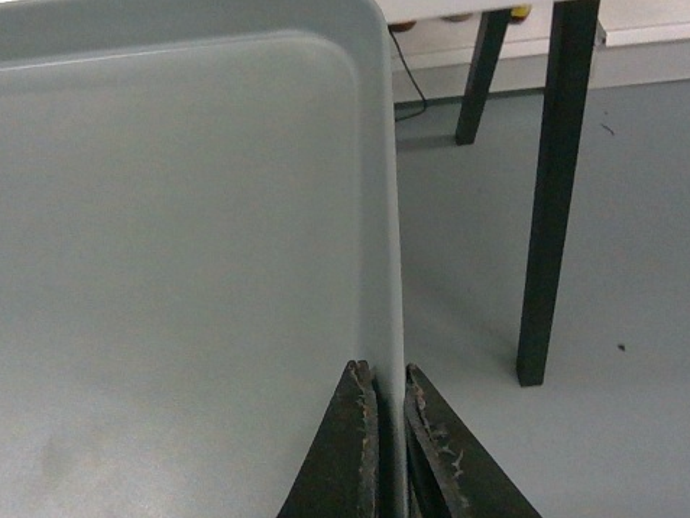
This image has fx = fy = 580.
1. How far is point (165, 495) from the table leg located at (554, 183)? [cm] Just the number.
68.7
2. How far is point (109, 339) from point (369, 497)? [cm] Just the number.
7.2
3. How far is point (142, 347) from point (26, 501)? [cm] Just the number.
3.4
